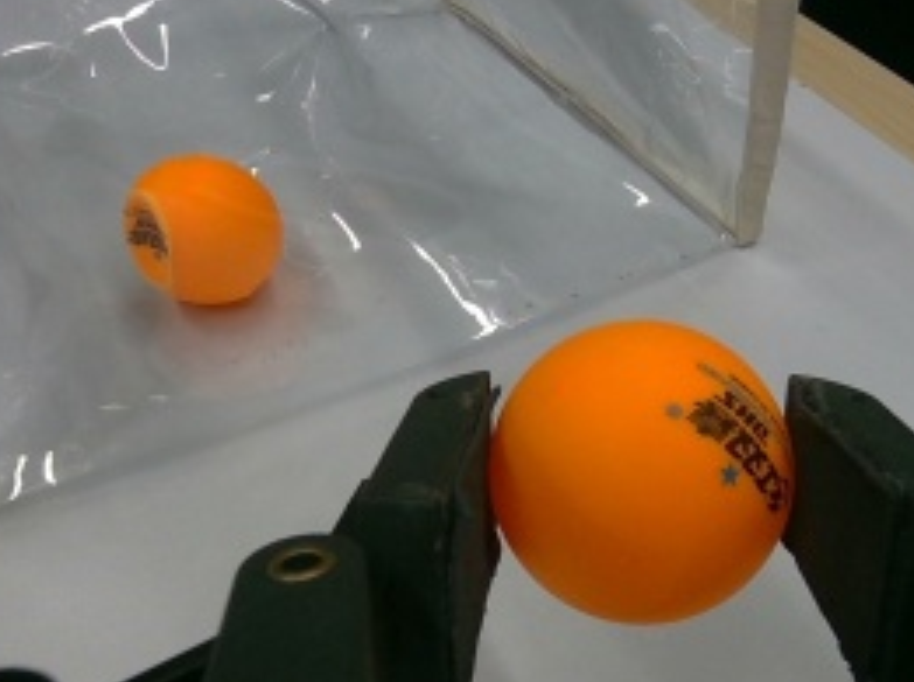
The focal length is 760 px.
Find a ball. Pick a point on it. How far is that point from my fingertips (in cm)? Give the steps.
Where the fingertips would meet: at (636, 448), depth ≈ 11.2 cm
Ball: at (204, 225), depth ≈ 19.7 cm
Forward = object depth - fingertip depth = 19.7 - 11.2 = 8.5 cm
Right of the fingertips ≈ -10.5 cm
Down from the fingertips ≈ -5.2 cm
Total distance = √(forward² + right² + down²) = √(8.5² + (-10.5)² + (-5.2)²) = 14.5 cm
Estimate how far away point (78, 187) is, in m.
0.246
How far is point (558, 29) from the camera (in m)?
0.343
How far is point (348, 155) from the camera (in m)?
0.273
